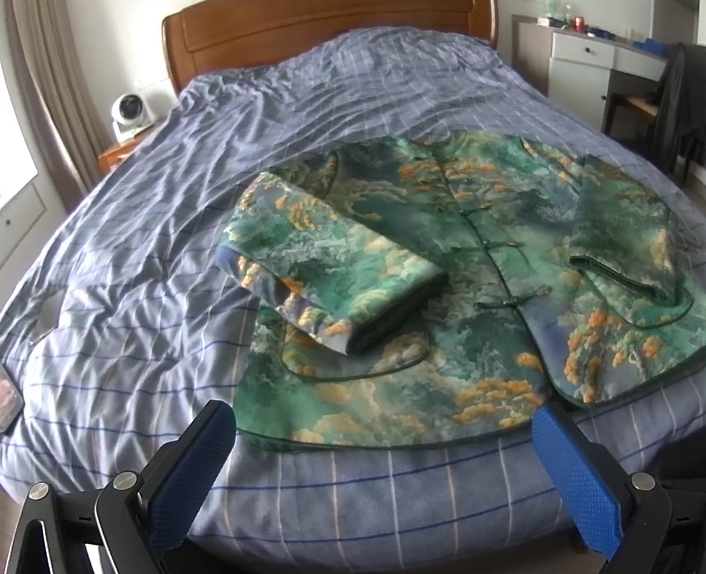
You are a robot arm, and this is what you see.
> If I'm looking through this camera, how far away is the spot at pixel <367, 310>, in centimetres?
32.4 centimetres
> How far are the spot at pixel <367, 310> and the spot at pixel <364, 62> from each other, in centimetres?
140.5 centimetres
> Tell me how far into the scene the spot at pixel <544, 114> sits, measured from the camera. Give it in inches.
33.1 inches
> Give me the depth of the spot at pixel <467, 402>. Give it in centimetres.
27.7 centimetres
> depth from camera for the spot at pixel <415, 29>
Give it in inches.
55.6 inches
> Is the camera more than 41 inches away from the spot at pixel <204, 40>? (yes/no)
yes
